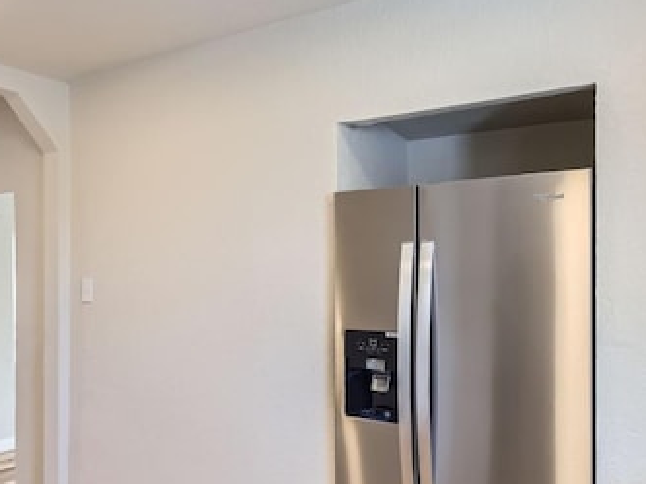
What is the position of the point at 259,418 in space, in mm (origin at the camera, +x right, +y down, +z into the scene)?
(-268, 733, 2505)

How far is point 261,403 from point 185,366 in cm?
43

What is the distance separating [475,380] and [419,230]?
0.53 m

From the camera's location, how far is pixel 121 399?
114 inches

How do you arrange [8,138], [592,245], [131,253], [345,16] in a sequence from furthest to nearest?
1. [8,138]
2. [131,253]
3. [345,16]
4. [592,245]

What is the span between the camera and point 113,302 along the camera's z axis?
116 inches

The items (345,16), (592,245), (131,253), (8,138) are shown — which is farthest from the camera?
(8,138)

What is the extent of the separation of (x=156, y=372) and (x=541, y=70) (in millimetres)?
1997

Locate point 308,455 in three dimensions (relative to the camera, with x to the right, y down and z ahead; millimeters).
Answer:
(-64, 840, 2391)

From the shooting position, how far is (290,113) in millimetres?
2487

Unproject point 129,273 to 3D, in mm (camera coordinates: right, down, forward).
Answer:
(-948, 152, 2902)

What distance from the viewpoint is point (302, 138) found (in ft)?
8.07

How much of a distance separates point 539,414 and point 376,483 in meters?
0.63

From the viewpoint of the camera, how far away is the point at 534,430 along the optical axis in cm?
198

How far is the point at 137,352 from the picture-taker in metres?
2.85

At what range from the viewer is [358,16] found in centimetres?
237

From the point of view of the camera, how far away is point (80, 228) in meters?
3.09

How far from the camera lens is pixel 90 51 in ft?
9.00

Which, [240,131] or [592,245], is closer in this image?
[592,245]

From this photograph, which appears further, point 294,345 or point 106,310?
point 106,310

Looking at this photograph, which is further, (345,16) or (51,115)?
(51,115)

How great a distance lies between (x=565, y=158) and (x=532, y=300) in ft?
3.41

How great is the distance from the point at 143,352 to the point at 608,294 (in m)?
1.96
